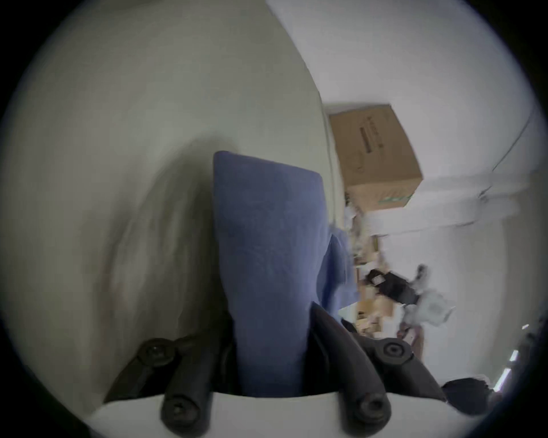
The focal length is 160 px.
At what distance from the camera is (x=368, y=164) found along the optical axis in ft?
2.570

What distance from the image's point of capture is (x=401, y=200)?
899 millimetres

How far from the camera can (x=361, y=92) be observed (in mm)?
725

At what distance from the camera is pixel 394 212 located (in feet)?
6.946

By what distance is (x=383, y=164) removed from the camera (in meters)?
0.738

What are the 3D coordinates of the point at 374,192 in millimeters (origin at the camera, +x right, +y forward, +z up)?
(604, 853, 163)

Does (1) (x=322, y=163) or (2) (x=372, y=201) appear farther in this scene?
(2) (x=372, y=201)

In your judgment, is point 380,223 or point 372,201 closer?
point 372,201

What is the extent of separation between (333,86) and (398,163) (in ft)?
1.975

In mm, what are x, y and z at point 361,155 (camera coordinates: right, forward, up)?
(508, 811, 375)

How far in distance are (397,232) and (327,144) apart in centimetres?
330.6

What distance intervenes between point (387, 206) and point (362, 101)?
77.9 cm

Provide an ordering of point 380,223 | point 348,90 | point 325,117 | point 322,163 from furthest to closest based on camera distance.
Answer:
point 380,223 > point 348,90 > point 325,117 > point 322,163

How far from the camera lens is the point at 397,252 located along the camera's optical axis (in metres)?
2.632

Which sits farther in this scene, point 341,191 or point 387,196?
point 387,196

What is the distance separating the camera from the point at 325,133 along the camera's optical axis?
46.2 cm

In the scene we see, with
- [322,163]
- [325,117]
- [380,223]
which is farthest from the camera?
[380,223]

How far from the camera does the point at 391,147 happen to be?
727 millimetres

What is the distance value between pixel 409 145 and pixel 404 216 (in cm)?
206.6

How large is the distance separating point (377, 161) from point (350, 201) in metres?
0.289

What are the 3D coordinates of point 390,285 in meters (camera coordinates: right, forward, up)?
(0.229, 0.248, -0.130)

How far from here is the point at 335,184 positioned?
0.486m

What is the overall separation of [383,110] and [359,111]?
17.2cm
